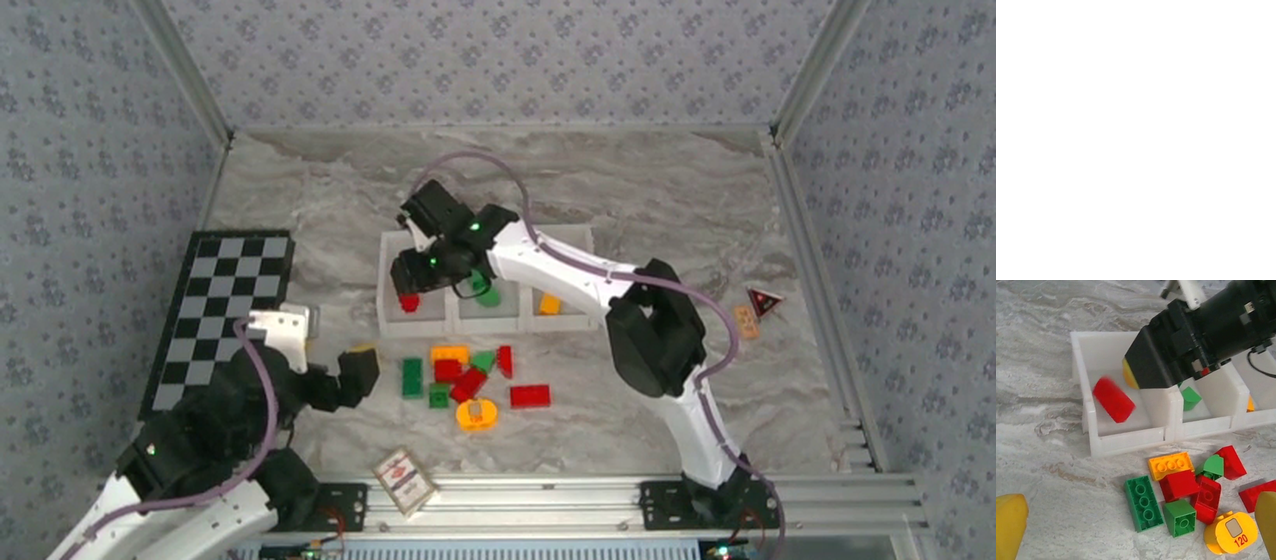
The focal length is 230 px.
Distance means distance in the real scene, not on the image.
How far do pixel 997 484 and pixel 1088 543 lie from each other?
0.133 metres

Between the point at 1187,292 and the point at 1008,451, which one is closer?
the point at 1187,292

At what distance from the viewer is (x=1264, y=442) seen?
1.361ft

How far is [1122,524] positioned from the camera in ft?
0.941

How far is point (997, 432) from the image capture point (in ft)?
1.016

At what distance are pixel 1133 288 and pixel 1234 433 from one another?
442mm

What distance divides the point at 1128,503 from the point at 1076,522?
0.227 ft

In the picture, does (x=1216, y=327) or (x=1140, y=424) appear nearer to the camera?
(x=1216, y=327)

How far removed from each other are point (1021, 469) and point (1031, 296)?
1.230 ft

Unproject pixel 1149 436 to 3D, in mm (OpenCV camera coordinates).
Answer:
(19, 23, 316)

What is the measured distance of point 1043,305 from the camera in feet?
1.531

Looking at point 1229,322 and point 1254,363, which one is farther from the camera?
point 1254,363

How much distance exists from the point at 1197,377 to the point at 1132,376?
63 mm

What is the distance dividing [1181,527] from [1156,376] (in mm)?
193

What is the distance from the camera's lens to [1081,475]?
0.307 m

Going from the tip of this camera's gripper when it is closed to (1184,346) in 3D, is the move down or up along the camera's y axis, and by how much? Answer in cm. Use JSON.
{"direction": "up", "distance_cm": 9.7}

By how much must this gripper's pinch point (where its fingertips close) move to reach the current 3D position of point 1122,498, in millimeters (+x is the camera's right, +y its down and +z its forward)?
(-20, 69, 211)

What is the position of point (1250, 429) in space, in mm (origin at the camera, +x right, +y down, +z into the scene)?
(212, 18, 423)

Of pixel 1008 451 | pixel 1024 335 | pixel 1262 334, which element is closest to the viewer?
pixel 1262 334

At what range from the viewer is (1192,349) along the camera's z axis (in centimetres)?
18.9

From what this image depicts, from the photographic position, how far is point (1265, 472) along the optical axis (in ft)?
1.247

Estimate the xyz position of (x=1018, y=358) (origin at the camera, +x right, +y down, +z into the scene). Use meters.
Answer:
(-0.198, -0.102, 0.382)

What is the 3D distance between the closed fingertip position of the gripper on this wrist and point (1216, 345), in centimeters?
16.1

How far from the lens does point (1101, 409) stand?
36.6 centimetres

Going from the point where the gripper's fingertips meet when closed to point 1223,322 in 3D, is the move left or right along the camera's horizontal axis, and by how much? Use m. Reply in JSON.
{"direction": "right", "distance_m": 0.070}

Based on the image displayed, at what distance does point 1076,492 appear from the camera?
294 mm

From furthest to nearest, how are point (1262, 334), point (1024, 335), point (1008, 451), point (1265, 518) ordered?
point (1024, 335) > point (1008, 451) > point (1262, 334) > point (1265, 518)
